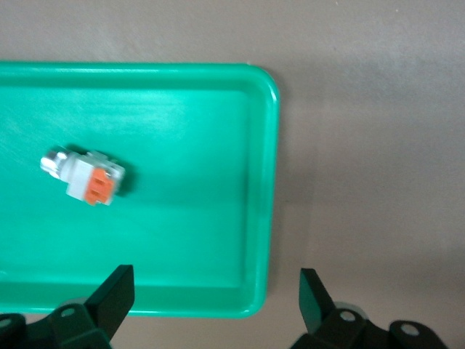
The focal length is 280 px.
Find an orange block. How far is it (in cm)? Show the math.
Location: (83, 174)
Opposite edges: (44, 156), (118, 189)
Size in the image = sqrt((118 - 44)^2 + (189 - 156)^2) = 81 px
True size ≈ 6.6 cm
Depth = focal length * true size / size in the image = 280 * 6.6 / 81 = 22.8 cm
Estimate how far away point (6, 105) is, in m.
0.246
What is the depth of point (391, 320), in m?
0.333
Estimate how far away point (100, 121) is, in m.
0.250
